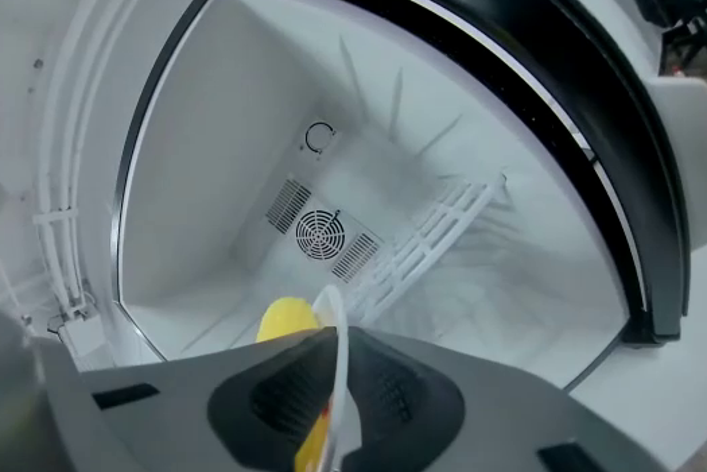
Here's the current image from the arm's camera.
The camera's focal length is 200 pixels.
1. What's the minimum gripper opening that fits around the round fan vent? [inches] No need to be exact.
3 inches
2. How far back from the lens is the round fan vent? [inches] No need to be exact.
13 inches
